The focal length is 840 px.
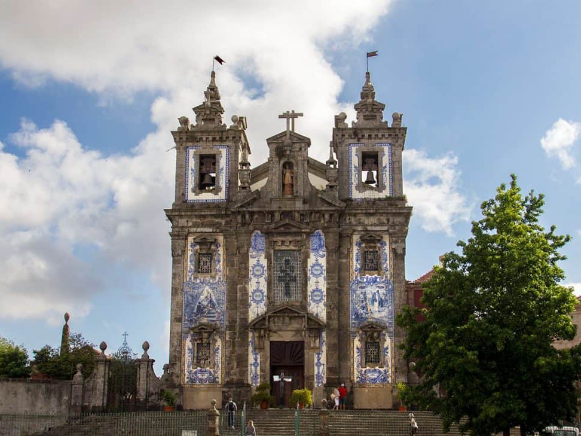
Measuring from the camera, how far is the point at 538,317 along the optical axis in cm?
2452

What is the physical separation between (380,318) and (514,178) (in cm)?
1228

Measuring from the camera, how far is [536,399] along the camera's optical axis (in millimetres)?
24005

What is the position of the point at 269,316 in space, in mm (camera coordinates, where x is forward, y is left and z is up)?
(36841, 909, -4344)

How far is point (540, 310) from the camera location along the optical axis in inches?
970

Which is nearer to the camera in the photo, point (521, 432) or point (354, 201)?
point (521, 432)

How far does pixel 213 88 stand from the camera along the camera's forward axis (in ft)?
137

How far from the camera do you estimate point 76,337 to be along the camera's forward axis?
47.6 m

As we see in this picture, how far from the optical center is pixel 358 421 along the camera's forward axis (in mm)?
30961

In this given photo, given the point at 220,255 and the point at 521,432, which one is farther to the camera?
the point at 220,255

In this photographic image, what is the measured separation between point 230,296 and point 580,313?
17521 millimetres

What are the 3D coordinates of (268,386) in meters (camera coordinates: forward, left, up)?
(35.53, 0.95, -7.16)

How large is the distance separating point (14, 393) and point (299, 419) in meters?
13.5

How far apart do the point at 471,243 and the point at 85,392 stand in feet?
61.9

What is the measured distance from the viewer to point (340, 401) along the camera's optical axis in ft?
116

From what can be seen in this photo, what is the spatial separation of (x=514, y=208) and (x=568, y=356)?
493 cm

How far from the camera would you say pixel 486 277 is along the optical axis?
83.3ft

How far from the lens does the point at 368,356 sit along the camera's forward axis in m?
36.7

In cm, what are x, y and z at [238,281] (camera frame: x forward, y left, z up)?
(3768, 233, -285)

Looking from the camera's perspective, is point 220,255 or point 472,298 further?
point 220,255

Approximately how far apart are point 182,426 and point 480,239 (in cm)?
1251

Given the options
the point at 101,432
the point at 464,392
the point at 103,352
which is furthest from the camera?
the point at 103,352

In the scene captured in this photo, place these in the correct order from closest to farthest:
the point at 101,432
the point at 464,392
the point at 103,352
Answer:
the point at 464,392 < the point at 101,432 < the point at 103,352
